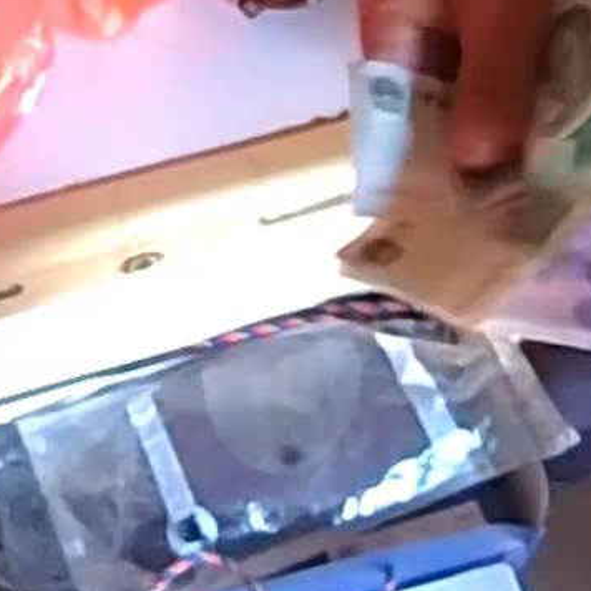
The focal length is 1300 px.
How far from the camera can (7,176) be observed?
738 millimetres

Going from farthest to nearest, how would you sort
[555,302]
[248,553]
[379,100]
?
[248,553], [379,100], [555,302]

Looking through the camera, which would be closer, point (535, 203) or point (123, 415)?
point (535, 203)

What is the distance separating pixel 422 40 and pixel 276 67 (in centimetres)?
28.4

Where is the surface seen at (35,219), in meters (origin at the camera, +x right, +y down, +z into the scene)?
(-0.116, -0.034, 0.583)

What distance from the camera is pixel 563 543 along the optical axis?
161.6 centimetres

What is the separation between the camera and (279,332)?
758mm

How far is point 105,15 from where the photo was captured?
22.30 inches

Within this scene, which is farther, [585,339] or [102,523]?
[102,523]

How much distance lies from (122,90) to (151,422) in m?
0.19

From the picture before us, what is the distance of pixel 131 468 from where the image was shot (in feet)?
2.39

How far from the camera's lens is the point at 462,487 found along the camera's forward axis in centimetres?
73.7

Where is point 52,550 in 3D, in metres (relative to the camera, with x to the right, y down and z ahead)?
(-0.137, 0.143, 0.724)

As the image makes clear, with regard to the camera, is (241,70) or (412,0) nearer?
(412,0)

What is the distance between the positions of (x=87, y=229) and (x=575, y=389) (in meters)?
0.49

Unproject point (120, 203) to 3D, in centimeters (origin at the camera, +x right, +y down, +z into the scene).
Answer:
(-7.9, -4.2, 59.1)

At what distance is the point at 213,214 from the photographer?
0.60m

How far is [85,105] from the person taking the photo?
738mm

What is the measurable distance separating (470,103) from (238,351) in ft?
1.07

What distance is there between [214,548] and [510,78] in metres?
0.35

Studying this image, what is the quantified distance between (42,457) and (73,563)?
64 millimetres

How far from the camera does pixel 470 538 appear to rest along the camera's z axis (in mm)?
736

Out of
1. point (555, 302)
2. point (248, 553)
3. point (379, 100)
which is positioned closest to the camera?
point (555, 302)
